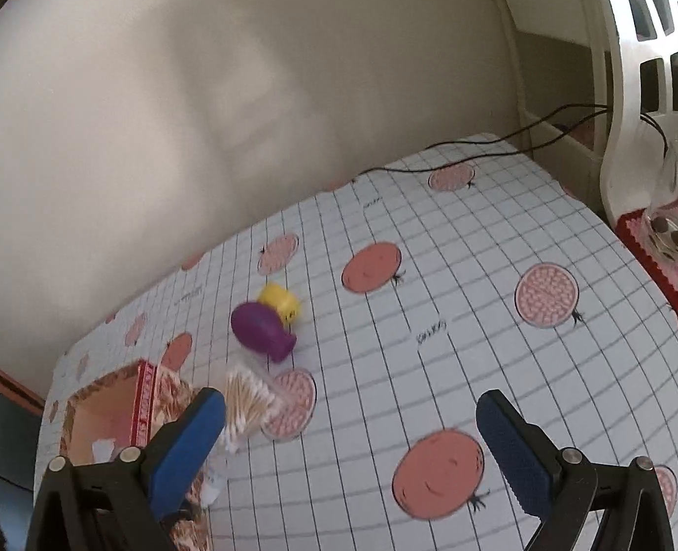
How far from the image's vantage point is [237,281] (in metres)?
0.402

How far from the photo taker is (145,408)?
0.216m

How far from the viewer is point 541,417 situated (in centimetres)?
16.3

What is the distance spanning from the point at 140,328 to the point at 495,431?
0.540 metres

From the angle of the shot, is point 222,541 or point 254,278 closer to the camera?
point 222,541

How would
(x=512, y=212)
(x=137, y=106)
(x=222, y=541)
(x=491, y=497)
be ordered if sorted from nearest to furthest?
(x=491, y=497) → (x=222, y=541) → (x=512, y=212) → (x=137, y=106)

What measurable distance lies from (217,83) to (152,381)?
15.99 inches

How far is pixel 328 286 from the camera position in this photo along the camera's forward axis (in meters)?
0.327

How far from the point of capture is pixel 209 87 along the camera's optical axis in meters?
0.359

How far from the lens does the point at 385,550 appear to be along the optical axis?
14.3cm

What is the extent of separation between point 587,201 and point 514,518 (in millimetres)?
430

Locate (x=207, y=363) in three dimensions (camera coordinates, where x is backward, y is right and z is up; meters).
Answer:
(-0.327, -0.159, -0.104)

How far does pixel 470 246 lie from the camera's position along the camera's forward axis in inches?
11.28

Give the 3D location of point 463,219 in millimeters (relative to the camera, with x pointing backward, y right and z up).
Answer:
(-313, 138, 64)

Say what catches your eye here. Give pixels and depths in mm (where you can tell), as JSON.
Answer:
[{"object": "black cable", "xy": [491, 155]}, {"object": "swabs", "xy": [250, 402], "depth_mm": 245}, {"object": "white lattice basket", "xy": [659, 77]}, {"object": "checked cloth", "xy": [442, 348], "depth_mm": 232}]

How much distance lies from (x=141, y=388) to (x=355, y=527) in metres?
0.222

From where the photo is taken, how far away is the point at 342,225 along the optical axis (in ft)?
1.267

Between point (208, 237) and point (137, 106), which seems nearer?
point (137, 106)
